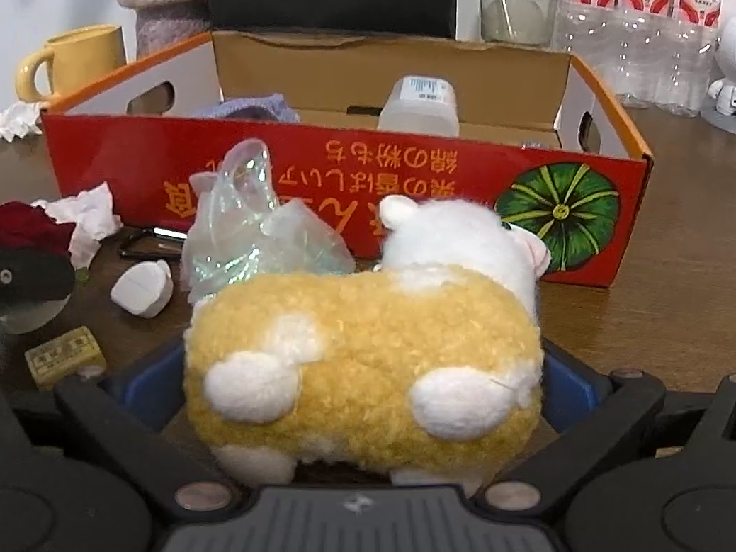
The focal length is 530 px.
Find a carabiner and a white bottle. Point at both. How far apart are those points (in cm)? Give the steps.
Carabiner: pixel (146, 244), depth ≈ 27.9 cm
White bottle: pixel (422, 102), depth ≈ 27.9 cm
Difference in the image plane ≈ 17.2 cm
Depth difference = 27.9 − 27.9 = 0.0 cm
Straight-line distance = √(difference in the image plane² + depth difference²) = √(17.2² + 0.0²) = 17.2 cm
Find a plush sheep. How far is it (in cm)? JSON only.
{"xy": [359, 344], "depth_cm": 10.5}
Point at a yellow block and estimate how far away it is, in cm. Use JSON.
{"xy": [65, 355], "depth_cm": 18.3}
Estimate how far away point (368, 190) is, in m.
0.244
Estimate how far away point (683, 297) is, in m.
0.237
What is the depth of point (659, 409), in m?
0.077
